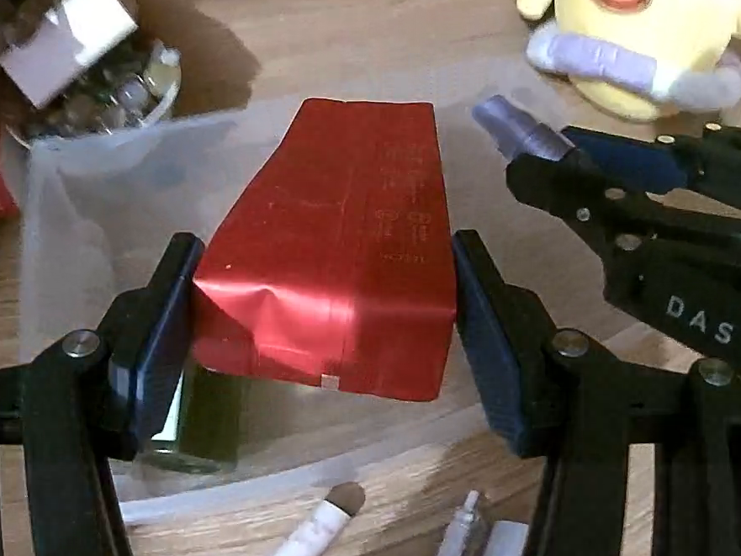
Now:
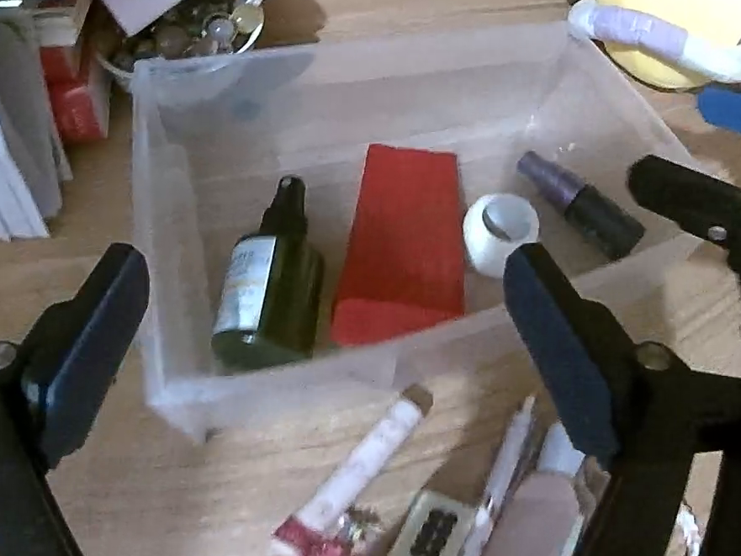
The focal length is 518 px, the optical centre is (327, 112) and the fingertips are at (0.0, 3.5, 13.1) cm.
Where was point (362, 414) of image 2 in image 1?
[289, 510]
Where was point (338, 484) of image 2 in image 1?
out of view
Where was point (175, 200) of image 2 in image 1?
[89, 280]
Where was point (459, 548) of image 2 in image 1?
out of view
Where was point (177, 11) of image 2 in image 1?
[89, 75]
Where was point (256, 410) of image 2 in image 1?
[176, 507]
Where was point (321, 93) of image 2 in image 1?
[250, 153]
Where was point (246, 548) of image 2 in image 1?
out of view
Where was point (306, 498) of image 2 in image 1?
out of view
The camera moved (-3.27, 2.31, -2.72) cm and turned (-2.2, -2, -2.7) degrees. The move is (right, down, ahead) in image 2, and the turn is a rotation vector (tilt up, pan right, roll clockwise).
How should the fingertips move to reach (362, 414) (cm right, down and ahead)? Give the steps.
Same point in image 1: (289, 510)
Lens distortion: too large to triangulate
Estimated depth ≈ 19.7 cm
Right of the camera ≈ 1.5 cm
Down from the camera ≈ 13.1 cm
From the fingertips = (right, down, depth) − fingertips = (1.5, 13.1, 19.7) − (0.0, 3.5, 13.1) = (1.5, 9.6, 6.6) cm
Is that point where the fingertips would close? no
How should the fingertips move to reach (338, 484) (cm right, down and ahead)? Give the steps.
Same point in image 1: out of view, so can't triangulate
Estimated depth ≈ 16.5 cm
Right of the camera ≈ 0.4 cm
Down from the camera ≈ 14.6 cm
From the fingertips = (right, down, depth) − fingertips = (0.4, 14.6, 16.5) − (0.0, 3.5, 13.1) = (0.4, 11.1, 3.4) cm
Is that point where the fingertips would close? no
